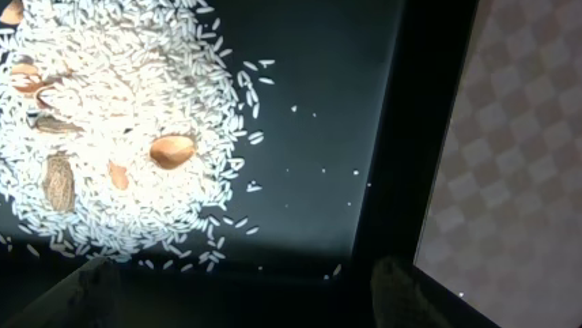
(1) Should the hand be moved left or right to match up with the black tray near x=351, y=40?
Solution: right
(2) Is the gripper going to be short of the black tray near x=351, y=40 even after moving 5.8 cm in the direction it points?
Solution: Yes
